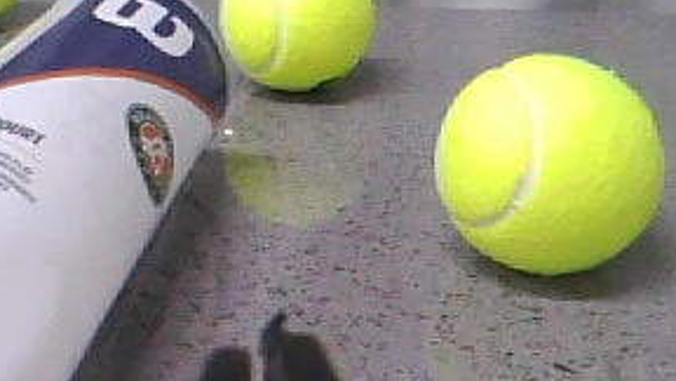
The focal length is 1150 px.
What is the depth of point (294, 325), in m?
0.326
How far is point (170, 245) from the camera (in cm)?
37.2
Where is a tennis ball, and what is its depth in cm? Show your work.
Position in the image: (550, 149)
Endpoints: (435, 164), (663, 164)
Apparent size = 663 − 435 = 228 px
Real size ≈ 6.5 cm
Distance from the camera = focal length × real size / apparent size = 1150 × 6.5 / 228 = 32.8 cm
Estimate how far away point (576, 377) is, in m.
0.300
